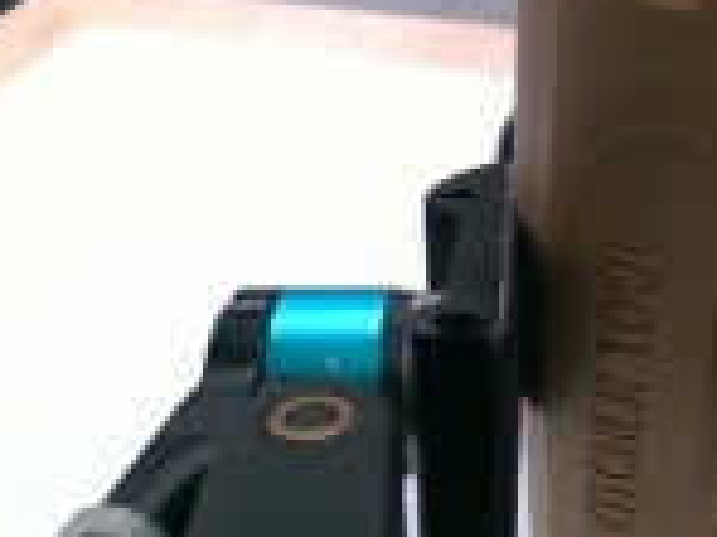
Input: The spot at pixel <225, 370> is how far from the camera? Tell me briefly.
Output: Depth: 3.5 inches.
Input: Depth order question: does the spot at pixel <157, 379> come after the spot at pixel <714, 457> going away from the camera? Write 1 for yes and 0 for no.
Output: 1
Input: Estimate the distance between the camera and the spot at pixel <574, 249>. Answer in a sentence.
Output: Its depth is about 3.4 inches.
